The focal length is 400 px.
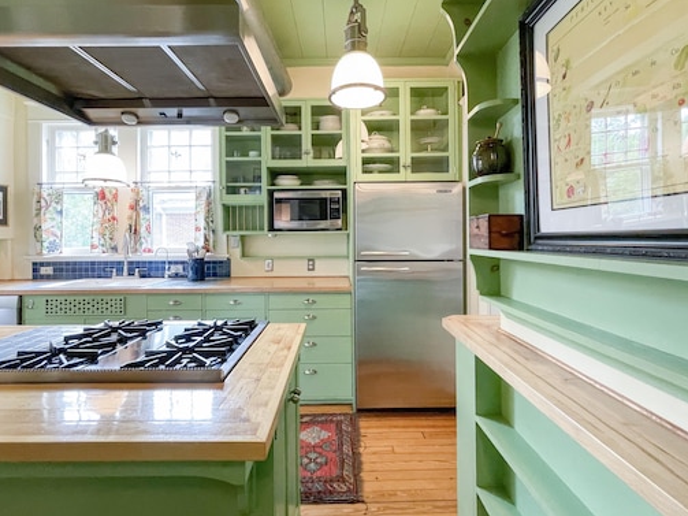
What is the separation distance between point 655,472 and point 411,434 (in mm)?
2322

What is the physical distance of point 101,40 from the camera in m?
0.94

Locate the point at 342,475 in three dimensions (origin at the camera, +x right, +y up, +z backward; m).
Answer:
(-0.01, -1.17, -2.27)

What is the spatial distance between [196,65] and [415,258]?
215 centimetres

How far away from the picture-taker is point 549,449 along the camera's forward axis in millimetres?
1222

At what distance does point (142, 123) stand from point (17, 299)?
221 cm

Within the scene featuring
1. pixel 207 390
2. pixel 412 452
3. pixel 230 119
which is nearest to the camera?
pixel 207 390

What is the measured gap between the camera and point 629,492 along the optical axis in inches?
35.4

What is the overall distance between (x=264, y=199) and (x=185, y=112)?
170cm

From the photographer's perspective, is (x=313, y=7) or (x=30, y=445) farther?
(x=313, y=7)

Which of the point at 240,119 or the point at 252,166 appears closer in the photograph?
the point at 240,119

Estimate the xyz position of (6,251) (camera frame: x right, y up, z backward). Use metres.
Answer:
(-3.03, 0.07, -3.60)

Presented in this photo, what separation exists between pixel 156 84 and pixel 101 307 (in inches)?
86.2

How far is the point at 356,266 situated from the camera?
301 centimetres

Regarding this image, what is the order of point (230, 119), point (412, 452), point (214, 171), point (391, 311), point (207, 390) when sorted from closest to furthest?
point (207, 390), point (230, 119), point (412, 452), point (391, 311), point (214, 171)

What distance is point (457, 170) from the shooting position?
3092mm

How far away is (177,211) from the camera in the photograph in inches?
143

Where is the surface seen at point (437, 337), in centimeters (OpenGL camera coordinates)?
(68, -57, -303)

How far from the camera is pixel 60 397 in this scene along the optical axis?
1.00 meters

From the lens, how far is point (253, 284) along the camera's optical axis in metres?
3.15

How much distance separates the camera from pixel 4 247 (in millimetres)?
3600

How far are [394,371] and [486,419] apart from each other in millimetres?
1568
